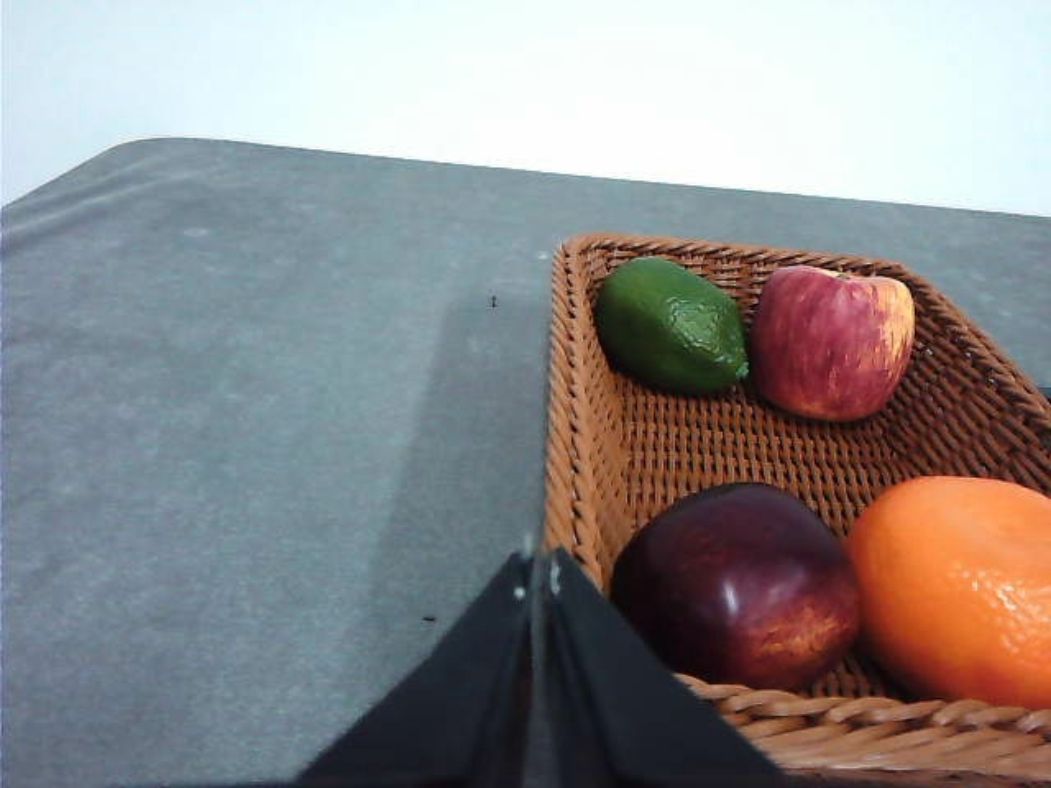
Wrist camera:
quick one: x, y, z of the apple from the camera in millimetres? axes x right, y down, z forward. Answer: (123, -22, 324)
